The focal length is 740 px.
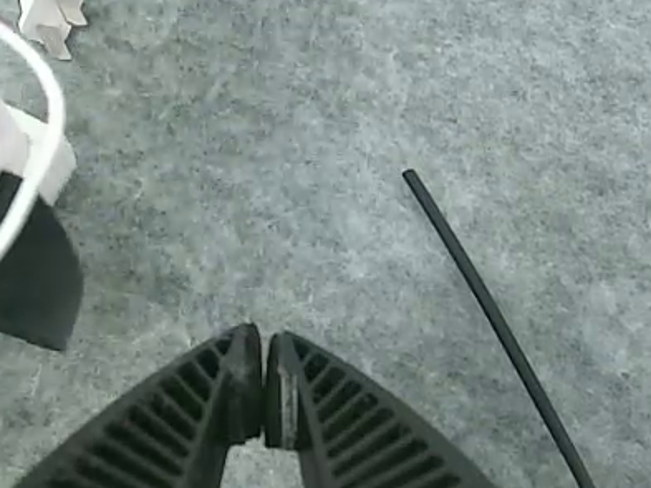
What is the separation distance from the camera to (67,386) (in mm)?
198

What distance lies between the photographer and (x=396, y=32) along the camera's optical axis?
258 millimetres

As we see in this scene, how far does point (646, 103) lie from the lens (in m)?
0.267

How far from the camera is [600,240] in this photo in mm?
244

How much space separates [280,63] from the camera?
244 millimetres

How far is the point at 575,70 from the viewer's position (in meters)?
0.266

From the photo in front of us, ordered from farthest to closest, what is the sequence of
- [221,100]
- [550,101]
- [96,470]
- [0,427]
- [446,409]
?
[550,101], [221,100], [446,409], [0,427], [96,470]

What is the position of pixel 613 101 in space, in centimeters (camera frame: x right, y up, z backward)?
(10.2, 5.1, -26.5)

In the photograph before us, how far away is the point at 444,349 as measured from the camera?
22.1 cm

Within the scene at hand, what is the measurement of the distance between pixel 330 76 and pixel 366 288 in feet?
0.242

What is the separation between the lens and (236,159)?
229 mm

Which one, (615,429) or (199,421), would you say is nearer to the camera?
(199,421)

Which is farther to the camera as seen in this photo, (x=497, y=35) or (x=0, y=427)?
(x=497, y=35)

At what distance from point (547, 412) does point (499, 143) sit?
89 mm

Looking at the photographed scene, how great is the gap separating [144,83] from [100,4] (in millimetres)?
33

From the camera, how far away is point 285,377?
0.118m

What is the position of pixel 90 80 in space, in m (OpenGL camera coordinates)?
(-0.073, 0.051, -0.229)

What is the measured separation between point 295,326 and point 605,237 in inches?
4.22

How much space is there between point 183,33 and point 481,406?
5.86 inches

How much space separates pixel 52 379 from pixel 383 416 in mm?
122

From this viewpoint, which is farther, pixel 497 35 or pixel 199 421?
pixel 497 35

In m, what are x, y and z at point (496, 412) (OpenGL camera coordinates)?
(0.049, -0.049, -0.217)

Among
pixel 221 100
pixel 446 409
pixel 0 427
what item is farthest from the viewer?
pixel 221 100
